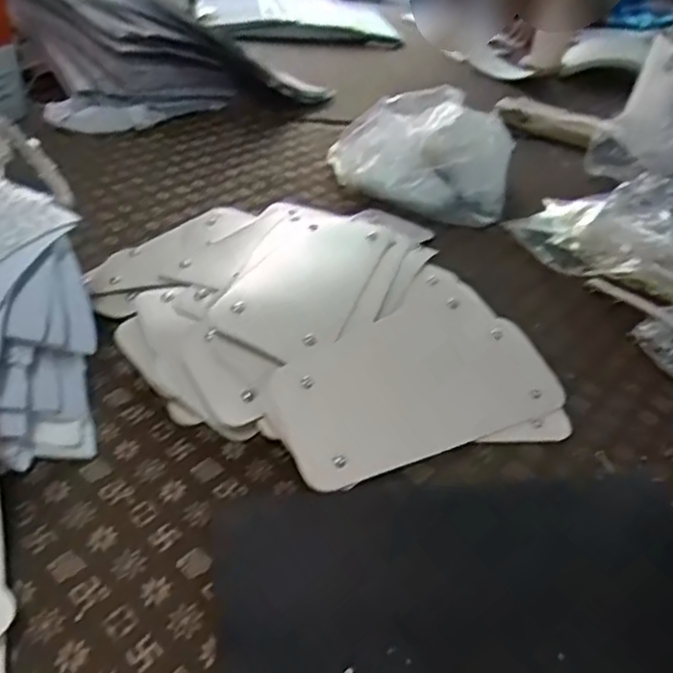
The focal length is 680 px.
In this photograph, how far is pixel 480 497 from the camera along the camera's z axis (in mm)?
570

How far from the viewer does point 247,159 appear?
43.42 inches

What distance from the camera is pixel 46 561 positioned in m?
0.503

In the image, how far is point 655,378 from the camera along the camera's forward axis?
75.1 cm

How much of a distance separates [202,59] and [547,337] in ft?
2.616

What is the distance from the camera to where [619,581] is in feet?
1.713

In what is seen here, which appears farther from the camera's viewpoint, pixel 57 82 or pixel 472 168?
pixel 57 82

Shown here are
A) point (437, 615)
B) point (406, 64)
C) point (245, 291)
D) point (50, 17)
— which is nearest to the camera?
point (437, 615)

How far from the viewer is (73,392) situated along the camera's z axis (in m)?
0.601

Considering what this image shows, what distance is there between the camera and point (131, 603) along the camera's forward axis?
0.481 meters

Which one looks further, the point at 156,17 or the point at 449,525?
the point at 156,17

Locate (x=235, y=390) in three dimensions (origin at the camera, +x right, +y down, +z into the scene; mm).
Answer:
(-91, 49, 609)

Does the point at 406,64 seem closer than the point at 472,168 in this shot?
No

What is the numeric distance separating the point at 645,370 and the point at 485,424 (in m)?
0.224

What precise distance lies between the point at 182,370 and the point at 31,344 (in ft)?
0.421

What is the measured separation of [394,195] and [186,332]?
47.8cm

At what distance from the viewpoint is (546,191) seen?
137.6 centimetres

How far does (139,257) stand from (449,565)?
519mm

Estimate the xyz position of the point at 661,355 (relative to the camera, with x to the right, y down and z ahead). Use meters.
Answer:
(0.373, 0.021, 0.775)

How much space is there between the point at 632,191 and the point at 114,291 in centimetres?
72.0

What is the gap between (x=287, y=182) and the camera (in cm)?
102.8

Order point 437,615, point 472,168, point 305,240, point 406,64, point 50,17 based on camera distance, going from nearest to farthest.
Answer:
point 437,615
point 305,240
point 472,168
point 50,17
point 406,64

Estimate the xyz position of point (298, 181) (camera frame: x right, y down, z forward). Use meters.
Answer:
(-0.058, -0.238, 1.036)
